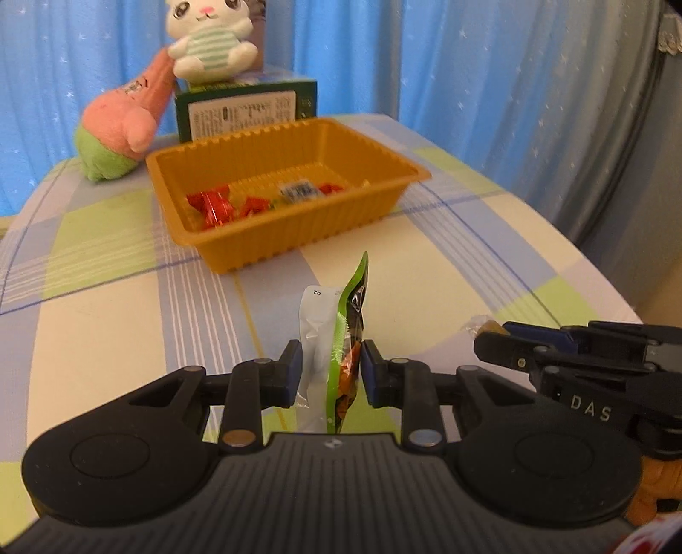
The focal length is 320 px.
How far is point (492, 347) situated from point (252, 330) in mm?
182

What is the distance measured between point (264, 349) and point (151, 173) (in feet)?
0.738

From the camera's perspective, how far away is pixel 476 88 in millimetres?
705

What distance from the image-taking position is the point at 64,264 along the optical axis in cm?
27.5

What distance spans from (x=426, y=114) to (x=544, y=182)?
1.776ft

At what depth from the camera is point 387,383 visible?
0.315 feet

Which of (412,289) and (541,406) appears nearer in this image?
(541,406)

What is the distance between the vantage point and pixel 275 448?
5.6 cm

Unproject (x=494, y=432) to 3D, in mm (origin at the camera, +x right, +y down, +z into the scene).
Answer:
(36, 36, 57)

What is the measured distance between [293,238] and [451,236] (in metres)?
0.196

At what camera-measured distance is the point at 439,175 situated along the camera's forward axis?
488 millimetres

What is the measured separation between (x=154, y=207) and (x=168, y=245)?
8.9 centimetres

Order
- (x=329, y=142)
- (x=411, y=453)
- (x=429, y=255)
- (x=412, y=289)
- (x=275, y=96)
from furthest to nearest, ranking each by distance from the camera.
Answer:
(x=329, y=142), (x=275, y=96), (x=429, y=255), (x=412, y=289), (x=411, y=453)

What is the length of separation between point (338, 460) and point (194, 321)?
232mm

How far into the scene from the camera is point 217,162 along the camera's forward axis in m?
0.381

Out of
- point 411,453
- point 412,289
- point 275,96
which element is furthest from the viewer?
point 275,96

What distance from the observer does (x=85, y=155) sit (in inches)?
14.35

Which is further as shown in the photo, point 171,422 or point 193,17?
point 193,17

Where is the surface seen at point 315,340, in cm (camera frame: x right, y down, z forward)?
(-0.8, 3.4, 14.9)

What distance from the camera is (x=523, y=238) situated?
15.30 inches

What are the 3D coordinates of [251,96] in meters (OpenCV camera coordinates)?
(-0.112, -0.238, 0.382)

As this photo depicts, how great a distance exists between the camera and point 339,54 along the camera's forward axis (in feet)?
2.249

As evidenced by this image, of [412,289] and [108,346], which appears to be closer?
[108,346]
